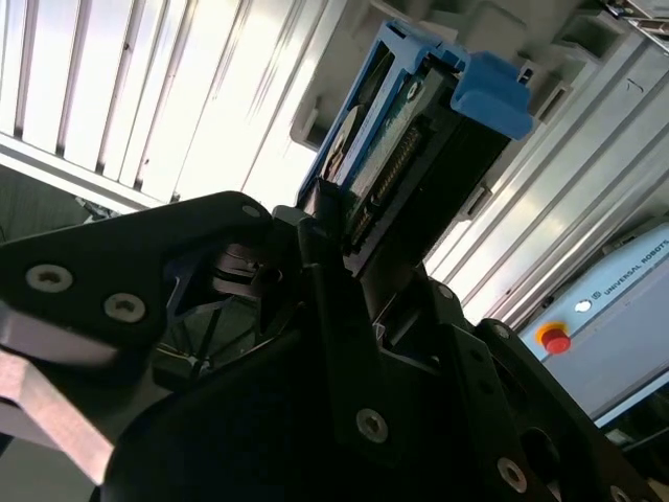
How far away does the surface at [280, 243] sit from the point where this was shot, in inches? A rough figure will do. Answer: Approx. 4 in
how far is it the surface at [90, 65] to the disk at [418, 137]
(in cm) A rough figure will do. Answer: Approx. 39 cm
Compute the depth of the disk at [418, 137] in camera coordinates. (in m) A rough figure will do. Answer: Approx. 0.10 m
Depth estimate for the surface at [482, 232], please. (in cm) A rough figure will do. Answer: Approx. 46 cm
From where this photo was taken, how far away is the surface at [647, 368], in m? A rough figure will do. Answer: Approx. 0.53 m
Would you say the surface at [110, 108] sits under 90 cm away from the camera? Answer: Yes
